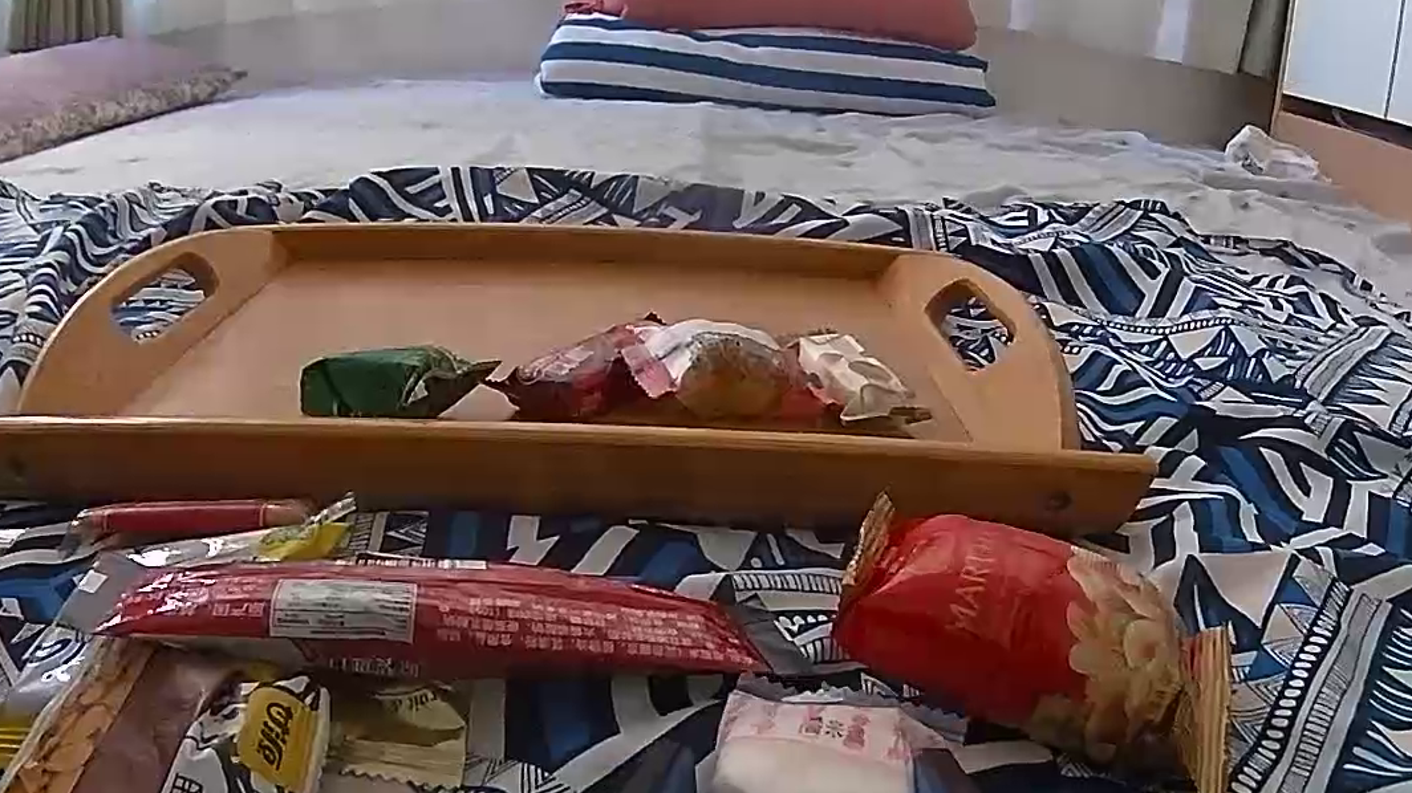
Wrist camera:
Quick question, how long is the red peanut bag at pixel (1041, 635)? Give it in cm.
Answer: 8.1
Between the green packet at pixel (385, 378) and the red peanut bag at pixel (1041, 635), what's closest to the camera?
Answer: red peanut bag
